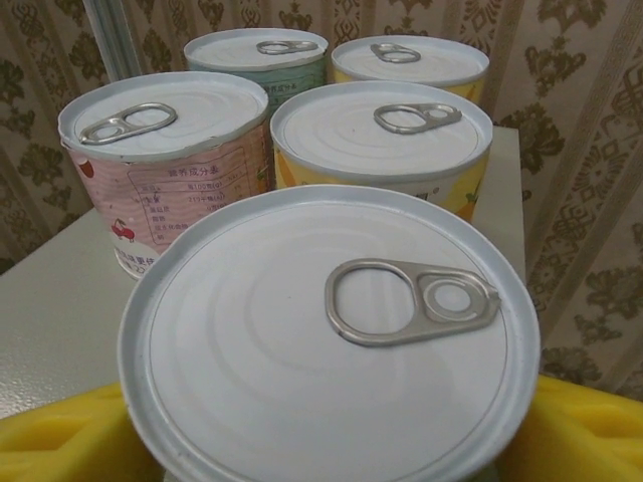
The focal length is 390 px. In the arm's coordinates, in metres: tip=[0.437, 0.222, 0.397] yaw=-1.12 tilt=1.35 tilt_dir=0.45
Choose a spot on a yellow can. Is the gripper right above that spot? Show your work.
Yellow can: pixel (452, 65)
Where the gripper would land: (329, 390)
Error right in the picture ≈ 0.060 m
Error up in the picture ≈ 0.141 m
Picture right, in the arm's axes = (cos(yaw), sin(yaw)) = (cos(-1.12), sin(-1.12)) = (0.436, -0.900)
Picture up, in the arm's axes = (-sin(yaw), cos(yaw)) = (0.900, 0.436)
Move = error right × picture right + error up × picture up = 0.060 × (0.436, -0.900) + 0.141 × (0.900, 0.436) = (0.153, 0.007) m
Target = tip + move = (0.437, 0.222) + (0.153, 0.007) = (0.590, 0.229) m
Length of the move = √(0.153² + 0.007²) = 0.153 m
Lined up (within 0.02 m)? 0.153 ≥ 0.02, so no
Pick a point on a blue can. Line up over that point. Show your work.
Blue can: pixel (282, 59)
Where the gripper would land: (329, 390)
Error right in the picture ≈ -0.020 m
Error up in the picture ≈ 0.155 m
Picture right, in the arm's axes = (cos(yaw), sin(yaw)) = (cos(-1.12), sin(-1.12)) = (0.436, -0.900)
Picture up, in the arm's axes = (-sin(yaw), cos(yaw)) = (0.900, 0.436)
Move = error right × picture right + error up × picture up = -0.020 × (0.436, -0.900) + 0.155 × (0.900, 0.436) = (0.131, 0.086) m
Target = tip + move = (0.437, 0.222) + (0.131, 0.086) = (0.568, 0.308) m
Length of the move = √(0.131² + 0.086²) = 0.157 m
Lined up to begin with (within 0.02 m)? 0.157 ≥ 0.02, so no
